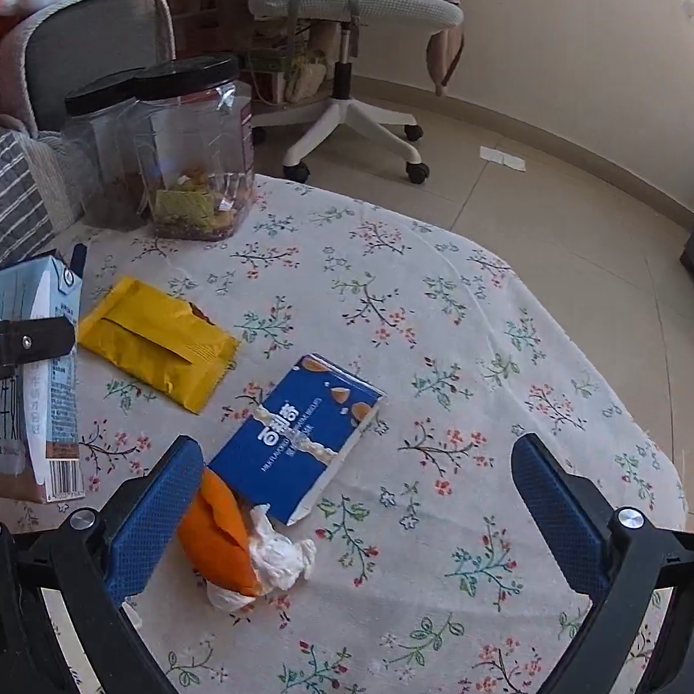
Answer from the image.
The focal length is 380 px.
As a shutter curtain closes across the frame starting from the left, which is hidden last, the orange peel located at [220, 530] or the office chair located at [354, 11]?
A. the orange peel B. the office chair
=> B. the office chair
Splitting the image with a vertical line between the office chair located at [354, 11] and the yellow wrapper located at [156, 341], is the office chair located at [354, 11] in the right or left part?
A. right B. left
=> A. right
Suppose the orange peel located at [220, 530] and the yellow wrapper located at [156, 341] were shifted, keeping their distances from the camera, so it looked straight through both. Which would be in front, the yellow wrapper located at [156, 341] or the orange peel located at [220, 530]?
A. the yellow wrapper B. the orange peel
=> B. the orange peel
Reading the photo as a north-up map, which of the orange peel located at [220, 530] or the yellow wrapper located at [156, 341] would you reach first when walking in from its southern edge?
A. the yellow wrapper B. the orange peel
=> B. the orange peel
